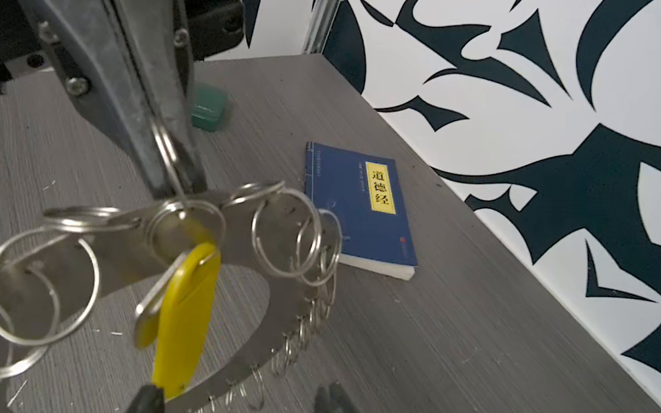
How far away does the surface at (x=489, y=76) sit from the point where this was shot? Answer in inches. 26.1in
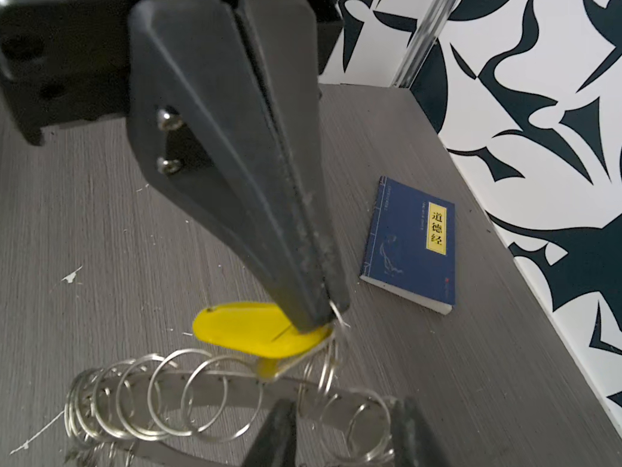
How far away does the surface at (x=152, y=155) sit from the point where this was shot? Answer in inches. 5.0in
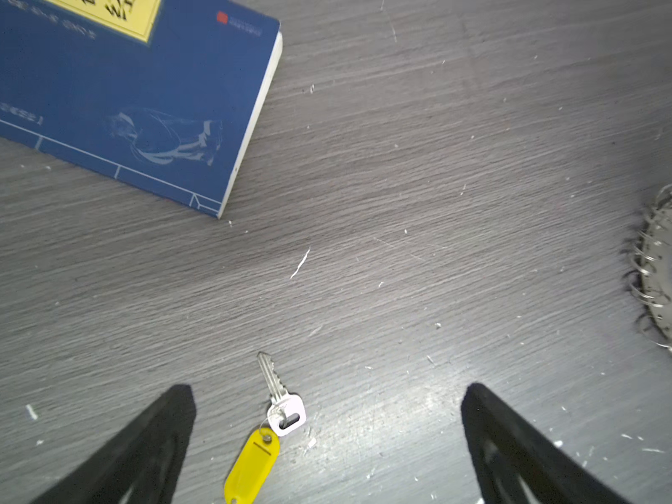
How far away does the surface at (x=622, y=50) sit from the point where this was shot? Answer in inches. 10.3in
